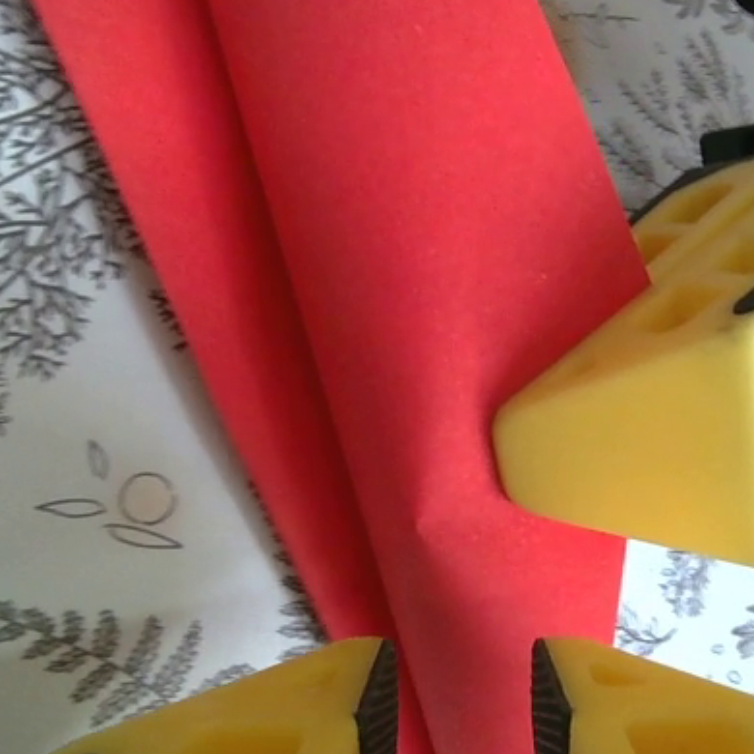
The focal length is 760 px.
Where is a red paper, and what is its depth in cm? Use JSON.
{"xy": [455, 236], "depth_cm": 9.7}
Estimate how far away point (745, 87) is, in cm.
23.2
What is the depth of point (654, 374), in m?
0.091
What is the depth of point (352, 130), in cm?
9.3
